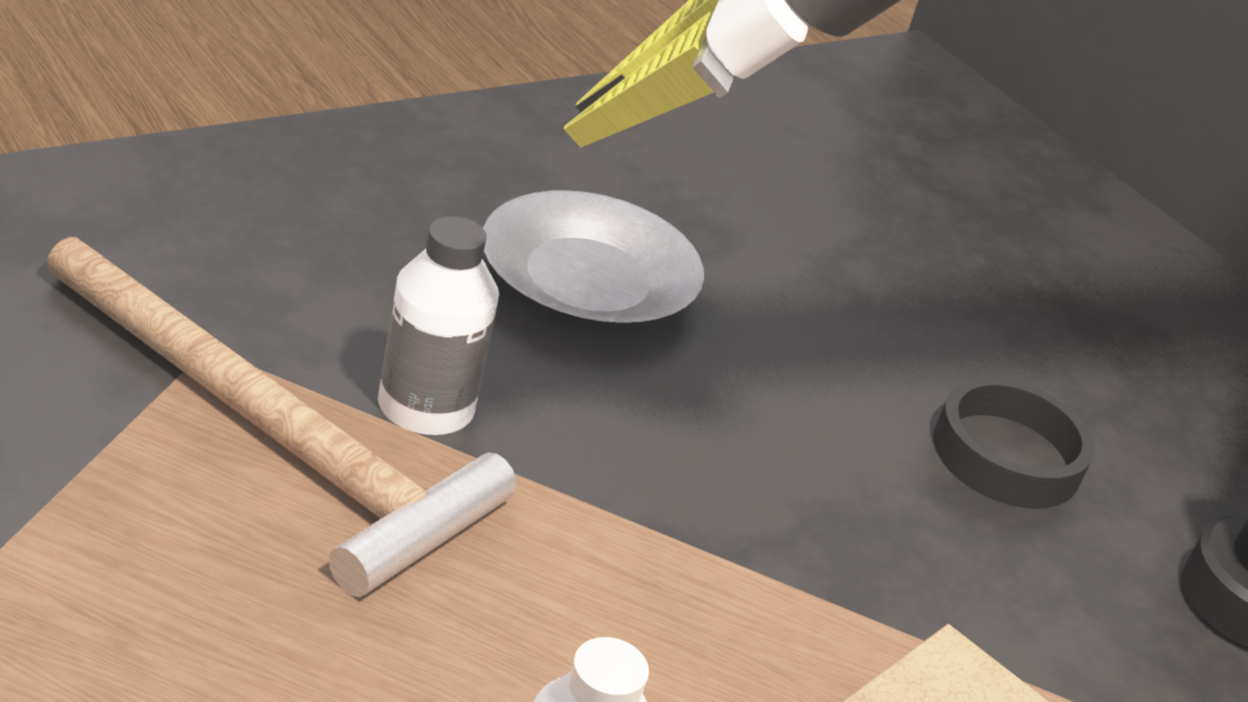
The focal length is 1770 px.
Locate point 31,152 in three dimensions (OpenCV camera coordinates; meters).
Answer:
(-0.368, -0.123, 1.099)

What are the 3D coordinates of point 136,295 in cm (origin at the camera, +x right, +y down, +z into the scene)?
(-26.6, -3.0, 96.6)

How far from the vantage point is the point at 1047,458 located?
1067 mm

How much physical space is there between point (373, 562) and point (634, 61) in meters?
0.27

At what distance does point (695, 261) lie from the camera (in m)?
1.12

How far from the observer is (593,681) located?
2.282ft

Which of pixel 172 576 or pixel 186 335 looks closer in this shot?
pixel 172 576

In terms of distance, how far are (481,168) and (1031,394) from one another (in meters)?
0.39

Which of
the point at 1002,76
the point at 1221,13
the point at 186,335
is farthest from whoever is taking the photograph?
the point at 1002,76

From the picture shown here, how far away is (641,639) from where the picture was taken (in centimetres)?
87.6

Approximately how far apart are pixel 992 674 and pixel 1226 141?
60.3 cm

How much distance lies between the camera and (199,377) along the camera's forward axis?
3.093ft

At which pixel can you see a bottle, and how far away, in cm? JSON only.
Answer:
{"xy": [440, 331], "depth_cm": 92.3}

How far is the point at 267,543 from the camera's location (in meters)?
0.87

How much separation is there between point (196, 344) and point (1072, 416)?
51.5 centimetres

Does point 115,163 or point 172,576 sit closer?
point 172,576

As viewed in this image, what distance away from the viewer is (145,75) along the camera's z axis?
2.74 m

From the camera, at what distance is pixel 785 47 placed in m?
0.74
